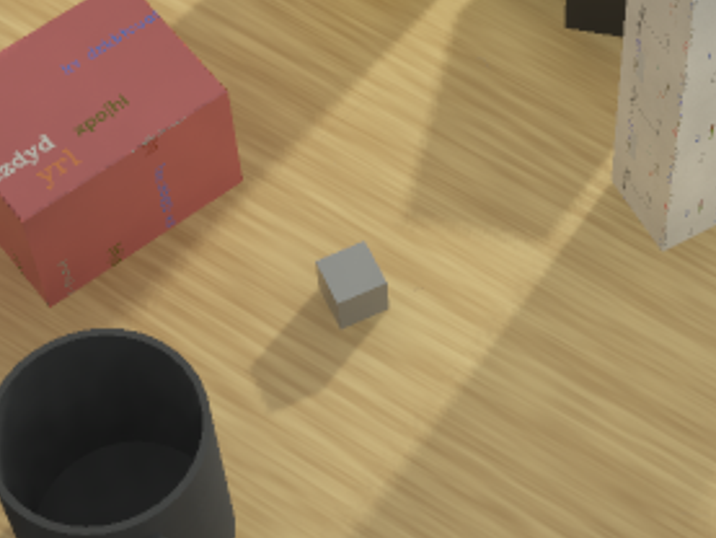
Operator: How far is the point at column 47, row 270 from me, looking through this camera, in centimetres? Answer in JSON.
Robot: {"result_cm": 95.0}
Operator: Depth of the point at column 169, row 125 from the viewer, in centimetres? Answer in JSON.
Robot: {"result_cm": 93.1}
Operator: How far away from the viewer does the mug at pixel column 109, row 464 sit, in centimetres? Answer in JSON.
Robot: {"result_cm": 93.2}
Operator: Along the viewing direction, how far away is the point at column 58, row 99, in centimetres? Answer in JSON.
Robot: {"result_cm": 94.0}
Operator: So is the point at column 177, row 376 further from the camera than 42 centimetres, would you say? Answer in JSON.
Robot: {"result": true}
